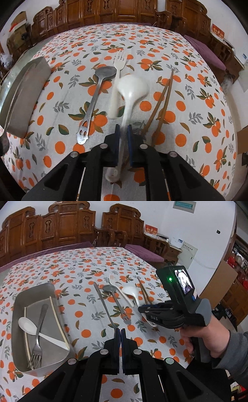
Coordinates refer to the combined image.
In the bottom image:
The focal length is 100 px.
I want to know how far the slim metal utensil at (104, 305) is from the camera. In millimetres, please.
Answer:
278 millimetres
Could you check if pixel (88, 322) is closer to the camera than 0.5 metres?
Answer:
yes
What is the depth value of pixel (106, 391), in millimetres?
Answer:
128 millimetres
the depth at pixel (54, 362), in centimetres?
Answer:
13.9 centimetres
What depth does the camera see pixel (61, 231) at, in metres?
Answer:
0.839 metres
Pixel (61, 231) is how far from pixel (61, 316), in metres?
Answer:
1.212 metres
